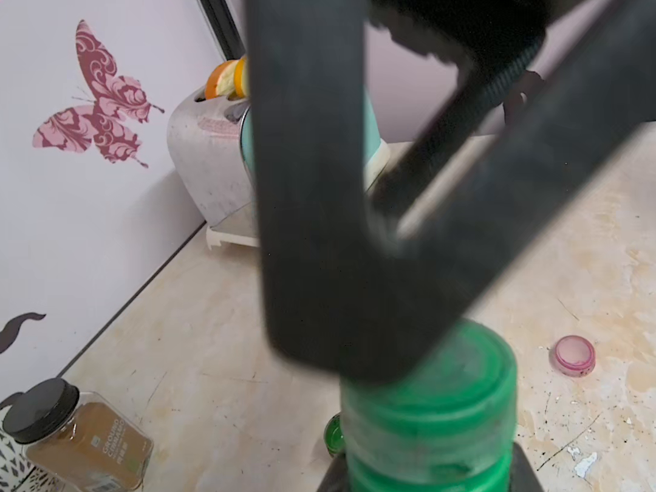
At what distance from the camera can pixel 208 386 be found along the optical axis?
1.516ft

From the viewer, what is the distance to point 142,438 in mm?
416

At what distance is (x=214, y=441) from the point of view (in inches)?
16.02

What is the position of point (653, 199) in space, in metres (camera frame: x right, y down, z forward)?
(0.391, -0.053, 0.418)

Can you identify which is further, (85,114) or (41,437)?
(85,114)

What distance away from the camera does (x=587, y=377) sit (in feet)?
0.999

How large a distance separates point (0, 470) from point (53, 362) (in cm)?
16.9

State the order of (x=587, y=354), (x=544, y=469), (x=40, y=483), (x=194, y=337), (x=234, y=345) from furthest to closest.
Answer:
(x=194, y=337) > (x=234, y=345) > (x=40, y=483) > (x=587, y=354) > (x=544, y=469)

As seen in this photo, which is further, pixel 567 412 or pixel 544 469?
pixel 567 412

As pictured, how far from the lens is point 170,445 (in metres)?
0.424

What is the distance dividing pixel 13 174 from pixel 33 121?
0.216 ft

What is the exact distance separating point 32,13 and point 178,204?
0.930 ft

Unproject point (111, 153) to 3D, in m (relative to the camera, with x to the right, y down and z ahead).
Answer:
(-0.296, -0.125, 0.667)

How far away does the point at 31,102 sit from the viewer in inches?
23.17

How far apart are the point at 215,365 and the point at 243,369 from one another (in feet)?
0.123

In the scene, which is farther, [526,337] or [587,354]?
[526,337]

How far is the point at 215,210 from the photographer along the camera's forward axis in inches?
23.23

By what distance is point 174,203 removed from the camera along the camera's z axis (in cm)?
75.1

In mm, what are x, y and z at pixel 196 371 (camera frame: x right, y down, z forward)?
(-133, 126, 485)

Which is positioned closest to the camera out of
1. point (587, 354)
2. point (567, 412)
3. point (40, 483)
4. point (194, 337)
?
point (567, 412)

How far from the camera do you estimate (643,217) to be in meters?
0.403

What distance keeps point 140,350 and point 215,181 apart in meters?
0.207

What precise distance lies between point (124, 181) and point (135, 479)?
418mm
